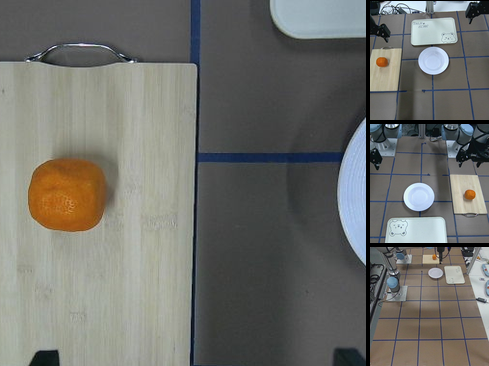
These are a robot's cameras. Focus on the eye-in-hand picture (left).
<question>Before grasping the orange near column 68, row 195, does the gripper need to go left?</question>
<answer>Yes</answer>
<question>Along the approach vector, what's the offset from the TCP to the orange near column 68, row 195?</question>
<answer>The approach depth from the fingertips to the orange near column 68, row 195 is about 0.254 meters.</answer>
